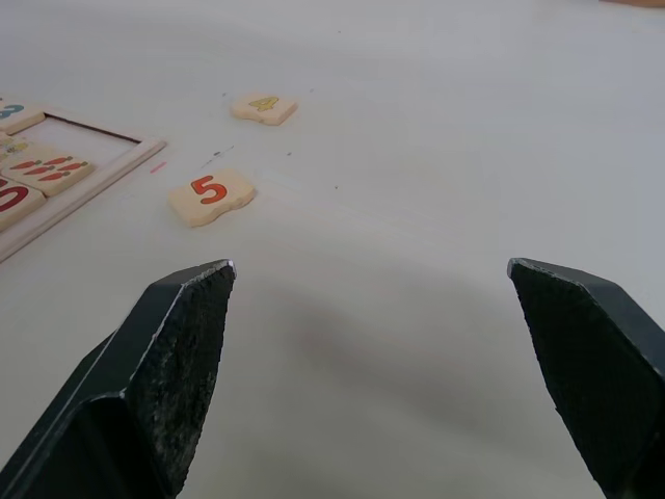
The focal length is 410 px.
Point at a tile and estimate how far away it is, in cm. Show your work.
Position in the image: (222, 191)
Edges: (178, 213), (246, 179)
Apparent span = √((246 − 178)² + (213 − 179)²) = 76 px
Real span ≈ 3.7 cm
Distance from the camera = focal length × real span ÷ apparent span = 410 × 3.7 ÷ 76 = 20.0 cm
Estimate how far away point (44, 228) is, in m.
0.174
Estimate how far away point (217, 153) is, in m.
0.219
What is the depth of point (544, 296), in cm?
8.5
